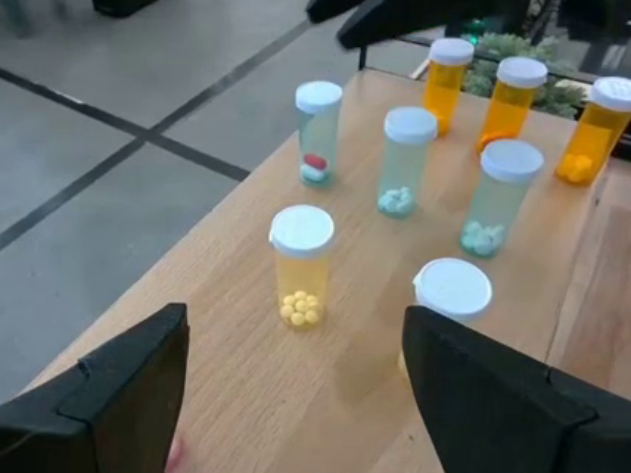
Is it untrue that the white ribbed cap at (522, 71) is not right of the yellow bottle at (618, 96)? Answer: No
Bucketing x into two bins where bin 0 is the left half, which does the yellow bottle at (618, 96) fall in, column 1 or column 0? Answer: Column 1
